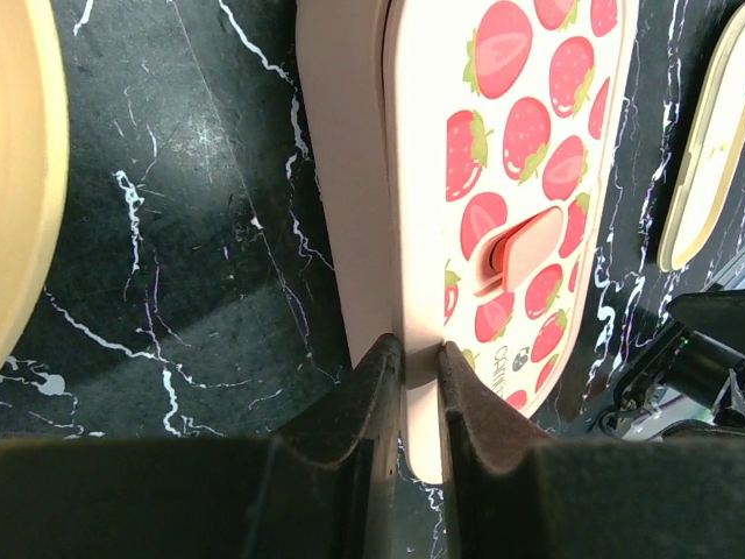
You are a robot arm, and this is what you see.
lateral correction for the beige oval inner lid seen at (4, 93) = 0.07 m to the left.
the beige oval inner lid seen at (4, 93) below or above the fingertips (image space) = Above.
